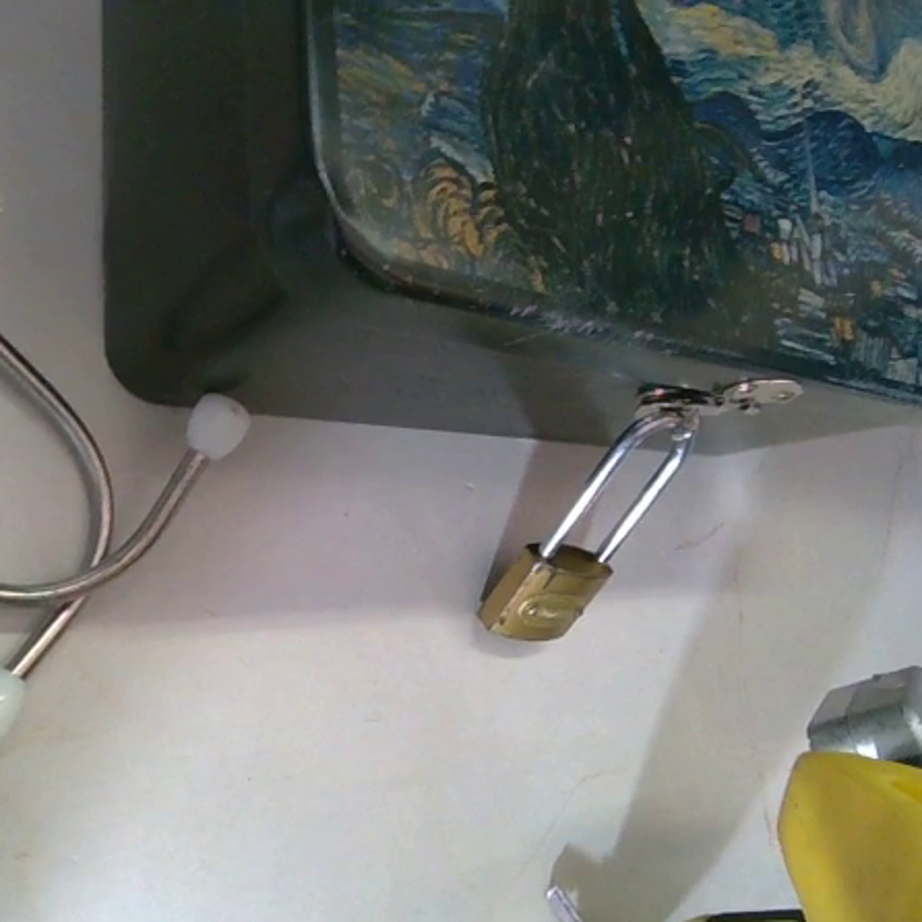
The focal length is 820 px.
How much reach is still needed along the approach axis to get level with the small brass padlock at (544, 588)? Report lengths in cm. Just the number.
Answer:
11.2
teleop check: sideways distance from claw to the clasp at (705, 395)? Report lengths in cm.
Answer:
right by 7.5
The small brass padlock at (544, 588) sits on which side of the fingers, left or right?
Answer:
right
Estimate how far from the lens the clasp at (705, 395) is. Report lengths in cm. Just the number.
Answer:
18.1
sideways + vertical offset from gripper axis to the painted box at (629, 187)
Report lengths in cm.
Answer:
right by 4.6, then up by 5.9
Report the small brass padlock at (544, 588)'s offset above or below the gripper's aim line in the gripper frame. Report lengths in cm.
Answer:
down by 4.2
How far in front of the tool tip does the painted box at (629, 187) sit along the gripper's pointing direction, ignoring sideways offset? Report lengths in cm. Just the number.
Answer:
8.5
